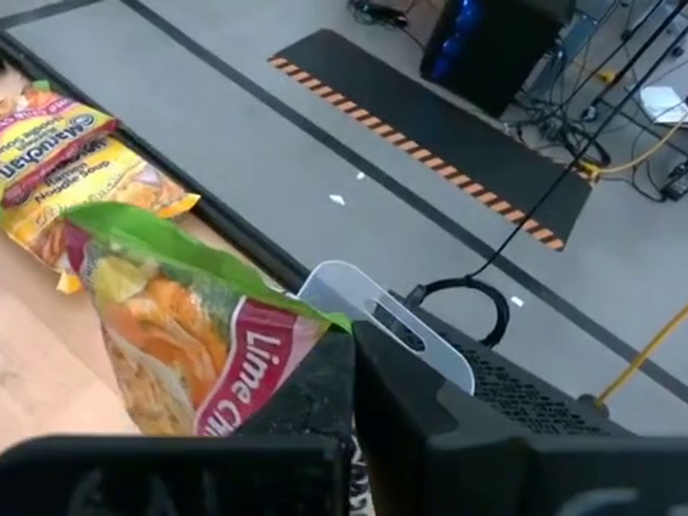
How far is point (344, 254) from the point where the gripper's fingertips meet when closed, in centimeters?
143.2

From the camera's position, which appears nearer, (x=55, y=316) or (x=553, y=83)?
(x=55, y=316)

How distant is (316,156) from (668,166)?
1826 millimetres

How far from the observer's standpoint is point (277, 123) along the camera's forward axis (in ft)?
5.964

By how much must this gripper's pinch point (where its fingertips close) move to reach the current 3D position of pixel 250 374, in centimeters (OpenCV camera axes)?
(-2.3, 0.9, 0.3)

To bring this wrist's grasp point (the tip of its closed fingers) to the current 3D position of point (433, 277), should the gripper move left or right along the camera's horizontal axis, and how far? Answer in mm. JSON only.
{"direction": "right", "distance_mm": 296}

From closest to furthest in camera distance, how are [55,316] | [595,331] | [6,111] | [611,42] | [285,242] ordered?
[55,316]
[6,111]
[285,242]
[595,331]
[611,42]

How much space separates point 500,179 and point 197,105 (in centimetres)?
127.2

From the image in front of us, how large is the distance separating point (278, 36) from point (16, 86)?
194.3 centimetres

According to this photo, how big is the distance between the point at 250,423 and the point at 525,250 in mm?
1887

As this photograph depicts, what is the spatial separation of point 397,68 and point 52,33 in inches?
59.99

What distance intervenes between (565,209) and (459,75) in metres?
0.799

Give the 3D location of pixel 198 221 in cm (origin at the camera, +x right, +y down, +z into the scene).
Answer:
(-13.6, -3.4, 42.3)

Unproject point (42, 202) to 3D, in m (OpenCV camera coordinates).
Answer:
(-0.242, -0.044, 0.349)

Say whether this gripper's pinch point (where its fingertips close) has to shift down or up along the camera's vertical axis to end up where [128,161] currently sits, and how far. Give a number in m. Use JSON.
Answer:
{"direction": "up", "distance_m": 0.106}

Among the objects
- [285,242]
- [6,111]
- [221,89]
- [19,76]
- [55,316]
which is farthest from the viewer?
[221,89]

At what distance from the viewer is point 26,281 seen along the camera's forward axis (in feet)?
1.124

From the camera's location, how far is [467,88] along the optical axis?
2.275 meters

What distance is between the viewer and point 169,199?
38.7 centimetres

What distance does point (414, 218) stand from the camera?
1733 millimetres

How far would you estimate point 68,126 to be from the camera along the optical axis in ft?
1.228

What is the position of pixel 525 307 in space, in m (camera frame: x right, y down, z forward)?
(0.615, 0.170, 1.647)

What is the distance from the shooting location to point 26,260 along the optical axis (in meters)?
0.352

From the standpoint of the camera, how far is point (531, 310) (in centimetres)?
164.7

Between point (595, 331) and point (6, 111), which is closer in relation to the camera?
point (6, 111)

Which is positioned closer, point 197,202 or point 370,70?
point 197,202

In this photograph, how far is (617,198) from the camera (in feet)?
7.176
